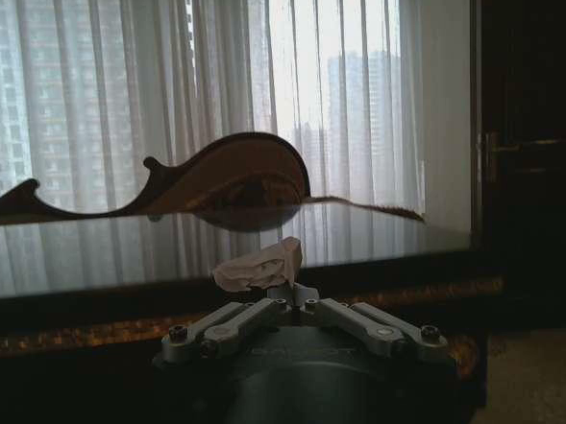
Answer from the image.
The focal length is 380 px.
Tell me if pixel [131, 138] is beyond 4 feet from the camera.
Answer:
Yep.
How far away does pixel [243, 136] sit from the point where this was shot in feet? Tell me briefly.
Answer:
In camera coordinates, pixel [243, 136] has a depth of 6.2 feet.
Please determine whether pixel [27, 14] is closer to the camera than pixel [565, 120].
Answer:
Nope.
